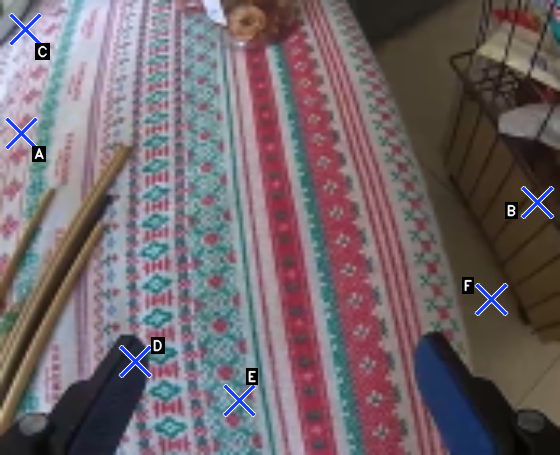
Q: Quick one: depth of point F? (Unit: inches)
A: 17.8 inches
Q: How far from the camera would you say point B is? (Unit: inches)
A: 11.8 inches
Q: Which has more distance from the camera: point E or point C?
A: point C
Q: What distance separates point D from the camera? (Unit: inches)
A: 4.0 inches
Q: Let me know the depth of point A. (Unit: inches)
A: 10.3 inches
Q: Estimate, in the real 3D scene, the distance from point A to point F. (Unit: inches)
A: 20.5 inches
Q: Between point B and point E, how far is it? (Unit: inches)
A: 11.4 inches
